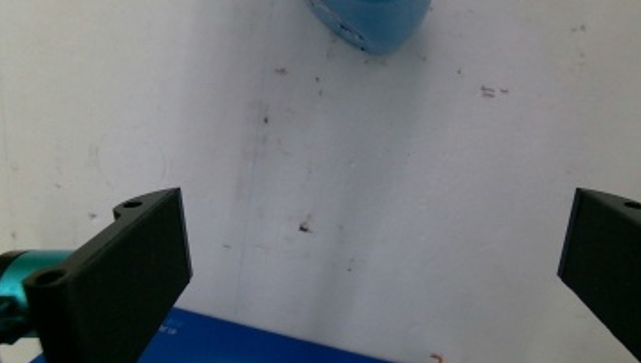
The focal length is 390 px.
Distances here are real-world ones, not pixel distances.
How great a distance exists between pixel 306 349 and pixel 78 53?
0.809ft

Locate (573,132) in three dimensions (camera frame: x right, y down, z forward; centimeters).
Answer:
(15.0, -2.9, 22.4)

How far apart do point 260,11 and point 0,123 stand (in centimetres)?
19.6

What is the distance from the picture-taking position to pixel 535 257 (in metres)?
0.24

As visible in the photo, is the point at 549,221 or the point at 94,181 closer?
the point at 549,221

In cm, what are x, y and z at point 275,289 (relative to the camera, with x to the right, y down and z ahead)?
(-3.1, 7.7, 27.7)

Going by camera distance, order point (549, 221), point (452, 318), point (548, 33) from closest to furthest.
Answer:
point (548, 33), point (549, 221), point (452, 318)

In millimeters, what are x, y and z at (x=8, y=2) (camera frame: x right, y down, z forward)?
(-194, -111, 256)

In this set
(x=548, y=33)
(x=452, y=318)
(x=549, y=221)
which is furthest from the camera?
(x=452, y=318)

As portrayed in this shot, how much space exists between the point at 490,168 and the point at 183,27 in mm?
206

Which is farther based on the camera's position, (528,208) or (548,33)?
(528,208)

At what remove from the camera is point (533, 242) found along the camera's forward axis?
0.799 feet

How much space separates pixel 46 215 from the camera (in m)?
0.29

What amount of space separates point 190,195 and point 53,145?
0.328 feet

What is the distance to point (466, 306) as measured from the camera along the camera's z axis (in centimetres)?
26.0

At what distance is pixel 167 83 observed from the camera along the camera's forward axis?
0.25 metres

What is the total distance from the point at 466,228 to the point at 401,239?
4.2 centimetres

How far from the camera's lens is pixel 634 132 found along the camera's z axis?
0.22 meters

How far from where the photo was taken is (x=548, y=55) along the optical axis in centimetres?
21.7

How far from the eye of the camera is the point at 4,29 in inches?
10.26

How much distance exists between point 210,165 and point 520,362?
0.832 feet

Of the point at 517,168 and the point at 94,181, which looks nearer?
the point at 517,168

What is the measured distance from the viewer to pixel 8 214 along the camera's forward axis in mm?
292
